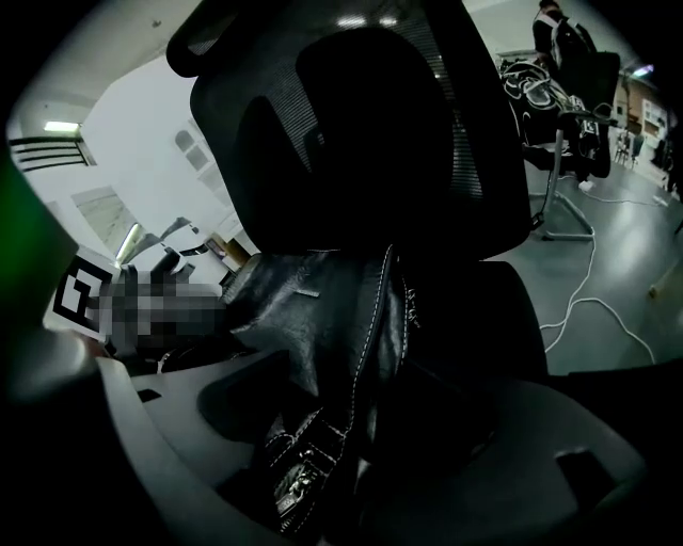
So how far away from us is pixel [453, 169] in this picture, in cm? Return JSON. Answer: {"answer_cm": 12}
Compute the norm of the vector from pixel [212, 164] to pixel [457, 146]. Answer in cm. Return JSON. Answer: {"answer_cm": 216}
Which is at a greater distance from the camera, pixel [457, 146] or pixel [207, 191]? Return JSON. Answer: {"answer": "pixel [207, 191]"}
Report the depth value at pixel [212, 164]. Answer in cm. Return JSON. Answer: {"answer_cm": 125}
Find the depth of pixel [204, 219]. Answer in cm. Return JSON. Answer: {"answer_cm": 147}
Camera distance of pixel [471, 172], in cm? Return JSON. Answer: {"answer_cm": 12}
From pixel [207, 191], how far is pixel [206, 229], in cm? Return JSON. Answer: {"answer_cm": 44}
